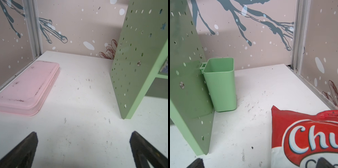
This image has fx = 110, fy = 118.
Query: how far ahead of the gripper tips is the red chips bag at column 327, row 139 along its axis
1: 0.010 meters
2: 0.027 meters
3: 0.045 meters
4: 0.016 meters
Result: 3
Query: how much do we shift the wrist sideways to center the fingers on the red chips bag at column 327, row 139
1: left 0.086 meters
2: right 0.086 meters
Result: 2
